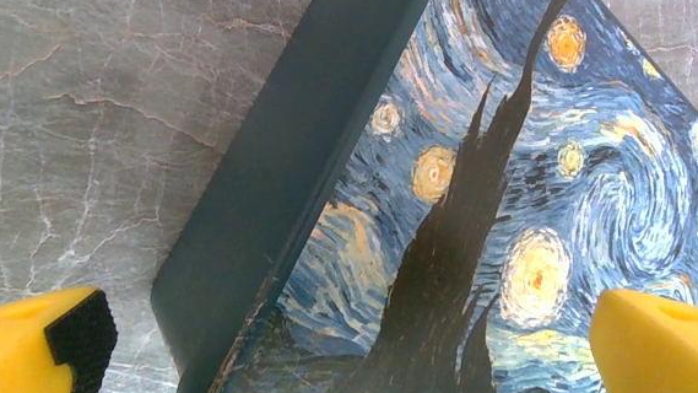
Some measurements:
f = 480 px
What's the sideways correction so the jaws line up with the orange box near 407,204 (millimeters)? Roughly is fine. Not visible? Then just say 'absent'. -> absent
